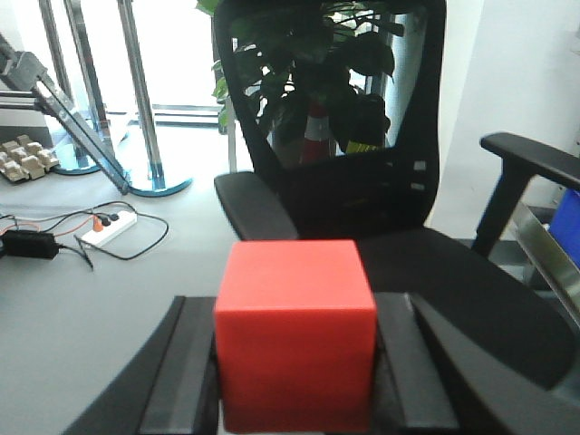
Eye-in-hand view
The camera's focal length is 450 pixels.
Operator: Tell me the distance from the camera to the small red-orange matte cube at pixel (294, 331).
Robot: 0.09 m.
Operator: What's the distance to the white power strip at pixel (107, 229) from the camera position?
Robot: 1.77 m.
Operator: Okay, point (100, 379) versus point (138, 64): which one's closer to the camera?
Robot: Point (100, 379).
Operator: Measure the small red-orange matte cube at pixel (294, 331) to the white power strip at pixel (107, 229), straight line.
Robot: 1.82 m.
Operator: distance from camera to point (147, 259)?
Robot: 1.64 m.
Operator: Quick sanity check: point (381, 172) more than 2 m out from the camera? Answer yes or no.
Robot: No.
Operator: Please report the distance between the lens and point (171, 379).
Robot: 0.08 m.
